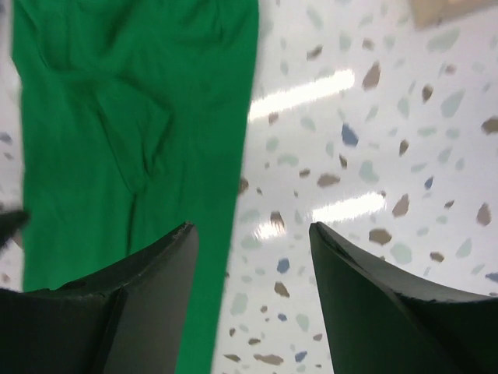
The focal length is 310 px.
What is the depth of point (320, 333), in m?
0.315
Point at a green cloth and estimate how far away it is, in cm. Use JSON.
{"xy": [135, 99], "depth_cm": 27.5}
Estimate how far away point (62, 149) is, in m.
0.294
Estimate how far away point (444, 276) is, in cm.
29.2
